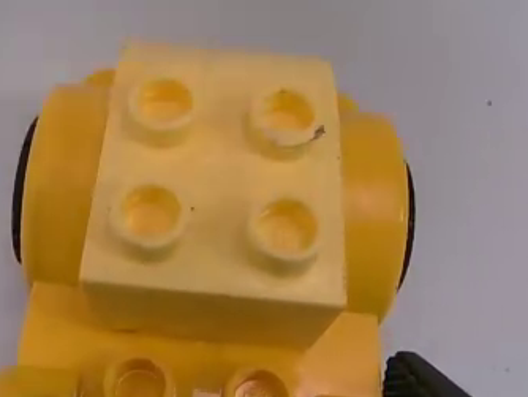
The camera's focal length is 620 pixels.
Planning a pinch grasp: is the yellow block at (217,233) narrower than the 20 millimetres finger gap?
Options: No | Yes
No
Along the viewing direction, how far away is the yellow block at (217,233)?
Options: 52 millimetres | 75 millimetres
75 millimetres
